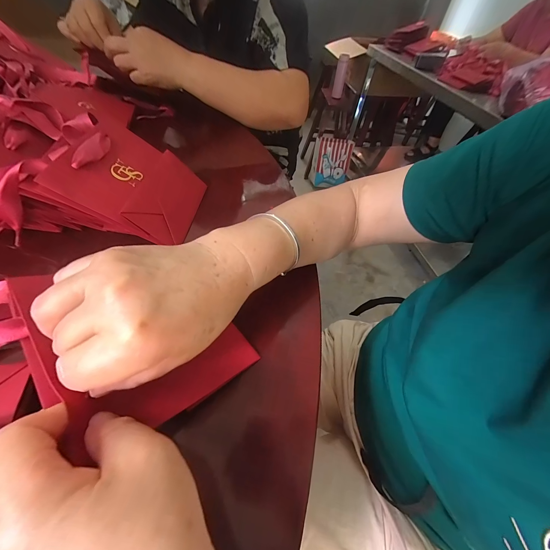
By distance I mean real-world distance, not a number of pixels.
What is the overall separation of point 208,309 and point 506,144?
0.23m

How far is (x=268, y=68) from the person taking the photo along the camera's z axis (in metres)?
0.51

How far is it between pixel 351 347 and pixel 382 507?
8.28 inches

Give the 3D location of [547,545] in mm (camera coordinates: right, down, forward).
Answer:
(148, 148, 137)

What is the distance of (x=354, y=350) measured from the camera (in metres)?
0.44

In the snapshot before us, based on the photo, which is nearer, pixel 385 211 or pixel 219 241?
pixel 219 241

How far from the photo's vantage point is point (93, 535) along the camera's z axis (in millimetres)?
90

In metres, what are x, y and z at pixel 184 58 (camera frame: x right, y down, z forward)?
(-0.165, -0.393, 0.456)

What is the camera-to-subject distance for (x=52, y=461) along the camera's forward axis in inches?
4.08

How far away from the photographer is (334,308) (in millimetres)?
1312

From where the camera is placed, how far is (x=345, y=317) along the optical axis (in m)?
1.31

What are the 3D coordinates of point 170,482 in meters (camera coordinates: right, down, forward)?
(-0.046, 0.091, 0.110)

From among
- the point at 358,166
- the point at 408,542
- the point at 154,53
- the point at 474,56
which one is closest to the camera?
the point at 408,542

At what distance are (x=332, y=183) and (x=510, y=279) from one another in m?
2.06

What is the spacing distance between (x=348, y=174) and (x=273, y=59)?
1.93 meters

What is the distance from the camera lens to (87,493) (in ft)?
0.32

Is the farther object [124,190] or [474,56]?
[474,56]

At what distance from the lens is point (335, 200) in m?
0.26

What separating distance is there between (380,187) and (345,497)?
0.36 m

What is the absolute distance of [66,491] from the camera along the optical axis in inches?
3.76

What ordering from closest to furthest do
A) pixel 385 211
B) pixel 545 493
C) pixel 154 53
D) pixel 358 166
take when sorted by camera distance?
1. pixel 545 493
2. pixel 385 211
3. pixel 154 53
4. pixel 358 166

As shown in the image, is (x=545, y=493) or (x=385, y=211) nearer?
(x=545, y=493)

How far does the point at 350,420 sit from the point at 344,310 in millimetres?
973
